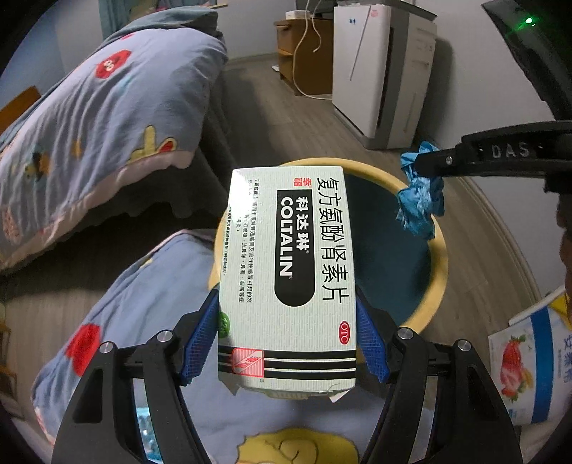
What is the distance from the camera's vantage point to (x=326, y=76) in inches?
39.69

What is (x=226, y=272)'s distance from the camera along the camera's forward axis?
10.9 cm

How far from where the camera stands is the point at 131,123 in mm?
201

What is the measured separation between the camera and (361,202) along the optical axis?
32.0 centimetres

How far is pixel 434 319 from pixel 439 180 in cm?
41.8

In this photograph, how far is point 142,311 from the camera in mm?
208

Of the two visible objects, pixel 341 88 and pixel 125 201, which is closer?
pixel 125 201

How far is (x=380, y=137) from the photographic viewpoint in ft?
2.328

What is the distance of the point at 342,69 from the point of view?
694mm

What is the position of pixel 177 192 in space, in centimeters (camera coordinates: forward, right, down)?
(39.5, -21.6, -8.5)

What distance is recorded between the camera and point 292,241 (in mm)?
112

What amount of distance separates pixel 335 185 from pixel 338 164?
0.187m

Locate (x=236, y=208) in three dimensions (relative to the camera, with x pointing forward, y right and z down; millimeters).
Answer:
(122, -28, -15)

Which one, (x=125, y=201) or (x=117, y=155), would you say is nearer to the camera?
(x=117, y=155)

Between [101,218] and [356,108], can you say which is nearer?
[101,218]

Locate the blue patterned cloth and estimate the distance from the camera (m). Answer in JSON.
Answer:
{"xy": [149, 286], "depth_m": 0.225}

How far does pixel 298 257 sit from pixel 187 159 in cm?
21.1

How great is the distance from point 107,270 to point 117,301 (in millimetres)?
447
